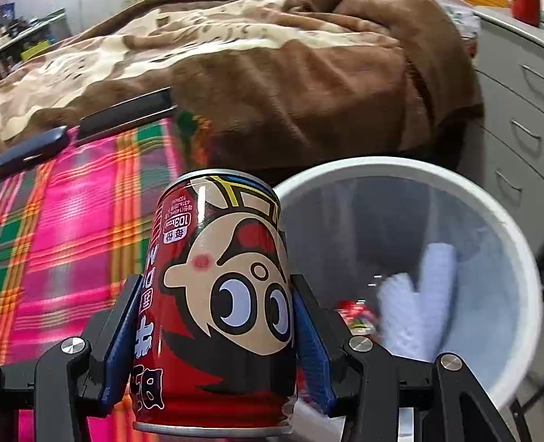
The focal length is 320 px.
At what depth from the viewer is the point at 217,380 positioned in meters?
0.07

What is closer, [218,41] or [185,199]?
[185,199]

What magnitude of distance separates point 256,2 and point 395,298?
1.27 meters

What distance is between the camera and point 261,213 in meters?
0.11

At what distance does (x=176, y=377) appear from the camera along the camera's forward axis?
7.4 centimetres

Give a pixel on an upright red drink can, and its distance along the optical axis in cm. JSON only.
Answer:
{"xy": [220, 301], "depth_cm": 8.5}

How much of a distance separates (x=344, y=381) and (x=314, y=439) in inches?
3.90

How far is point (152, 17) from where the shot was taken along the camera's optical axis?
3.851 ft

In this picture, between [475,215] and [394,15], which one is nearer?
[475,215]

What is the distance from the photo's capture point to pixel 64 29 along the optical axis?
178.7 centimetres

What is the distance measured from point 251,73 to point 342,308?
0.50 metres

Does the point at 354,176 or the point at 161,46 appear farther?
the point at 161,46

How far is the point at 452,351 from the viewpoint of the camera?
240 mm

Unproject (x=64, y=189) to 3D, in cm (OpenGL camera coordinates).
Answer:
(-24.0, 3.5, -32.1)

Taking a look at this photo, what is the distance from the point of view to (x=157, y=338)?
0.08 meters

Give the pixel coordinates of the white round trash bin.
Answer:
(518, 253)

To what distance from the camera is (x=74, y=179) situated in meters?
0.33

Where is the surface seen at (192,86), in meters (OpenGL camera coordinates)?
(-0.152, 0.270, -0.596)

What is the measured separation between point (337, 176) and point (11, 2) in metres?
2.93
